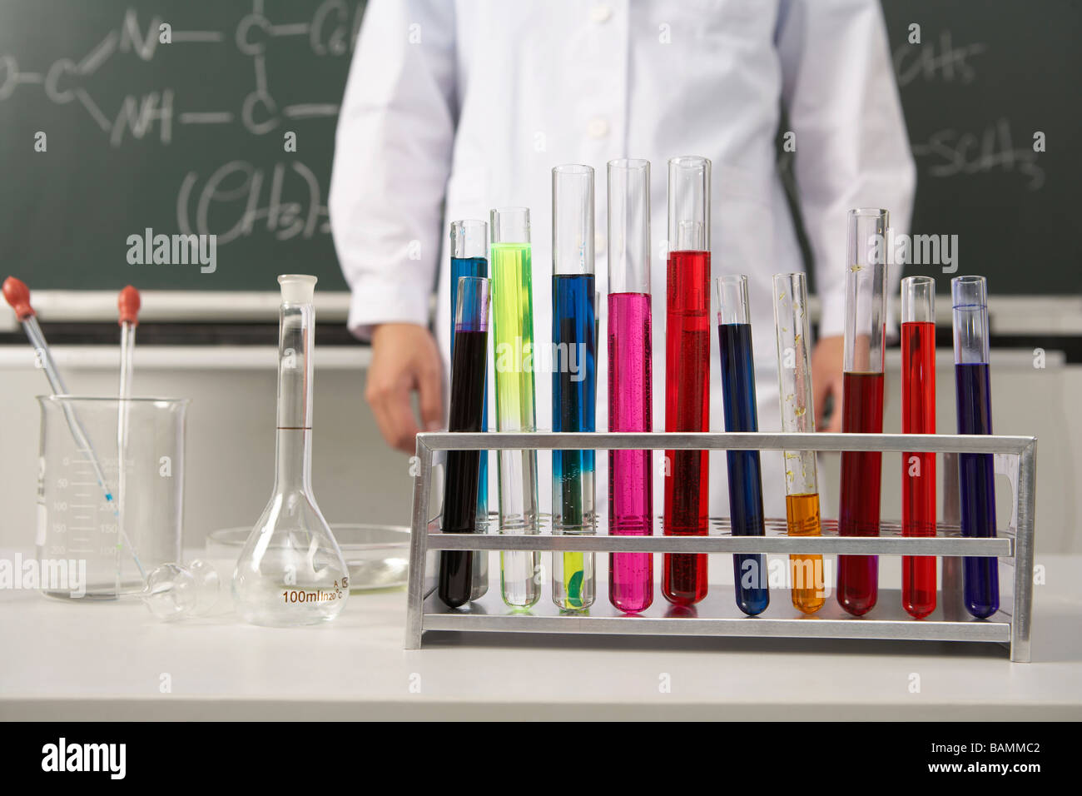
How far is the neon green liquid test tube located at <516, 396> from where the picture was taken? No need to be exact.
Answer: The depth is 60 cm.
how far away is the pipette located at <126, 393> from the camera in this shot
No need to be exact.
Answer: That's 72 cm.
Could you tell me how far apart the pipette located at <126, 393> and the orange liquid test tube located at <796, 424> really are? No need to be exact.
Answer: Just about 35 cm.
How much is the distance from the red liquid test tube located at <687, 374> to the neon green liquid test tube located at <516, 396>? No need to be exact.
Answer: My estimate is 8 cm.
How far off is the test tube located at <631, 377> from whoever took this picture? No need to be exact.
Answer: Roughly 60 cm from the viewpoint.
Is the red liquid test tube located at <687, 374> out past 100 cm from the camera? Return a boolean.
Answer: False
Measure how far the blue liquid test tube located at <474, 267> and the test tube located at <631, 377> are from each other. No need to be exact.
Answer: ~9 cm
I'd like the distance from the camera to the blue liquid test tube located at <474, 267>. No need to be exact.
Answer: Its depth is about 63 cm.
